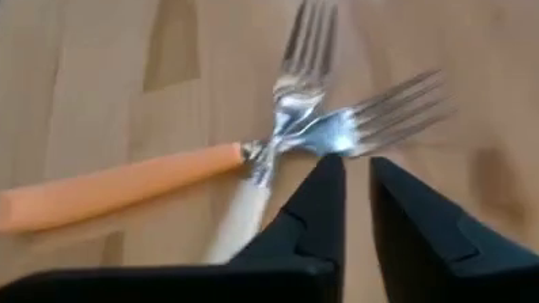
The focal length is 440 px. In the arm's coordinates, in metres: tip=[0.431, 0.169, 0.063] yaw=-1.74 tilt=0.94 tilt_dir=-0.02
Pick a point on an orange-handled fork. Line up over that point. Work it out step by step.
Orange-handled fork: pixel (37, 207)
Going straight down, the gripper lands at: (388, 241)
Gap right in the image: about -0.148 m
Gap up in the image: about 0.017 m
Image right, in the arm's axes = (cos(yaw), sin(yaw)) = (cos(-1.74), sin(-1.74)) = (-0.168, -0.986)
Image up, in the arm's axes = (-sin(yaw), cos(yaw)) = (0.986, -0.168)
Move = gap right * image right + gap up * image up = -0.148 * (-0.168, -0.986) + 0.017 * (0.986, -0.168) = (0.042, 0.143) m
Target = tip + move = (0.431, 0.169) + (0.042, 0.143) = (0.473, 0.312) m
Length of the move = sqrt(0.042^2 + 0.143^2) = 0.149 m
Lined up before moving (within 0.02 m)? 0.149 >= 0.02, so no
